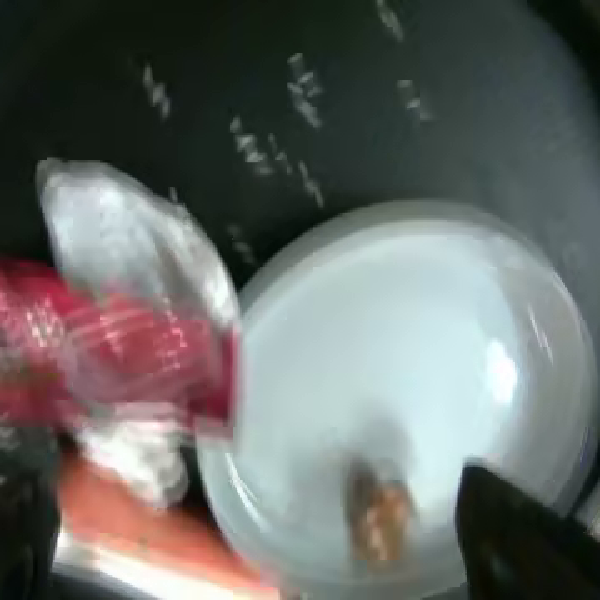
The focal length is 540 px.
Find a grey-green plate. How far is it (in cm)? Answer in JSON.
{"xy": [410, 367], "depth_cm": 26.5}
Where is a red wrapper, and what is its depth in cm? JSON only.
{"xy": [44, 340], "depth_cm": 21.7}
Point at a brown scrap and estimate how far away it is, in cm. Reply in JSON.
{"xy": [375, 510], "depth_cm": 25.7}
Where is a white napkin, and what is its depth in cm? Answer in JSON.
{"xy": [127, 225], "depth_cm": 21.5}
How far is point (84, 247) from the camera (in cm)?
21.4
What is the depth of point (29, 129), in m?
0.210
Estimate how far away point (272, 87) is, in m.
0.224
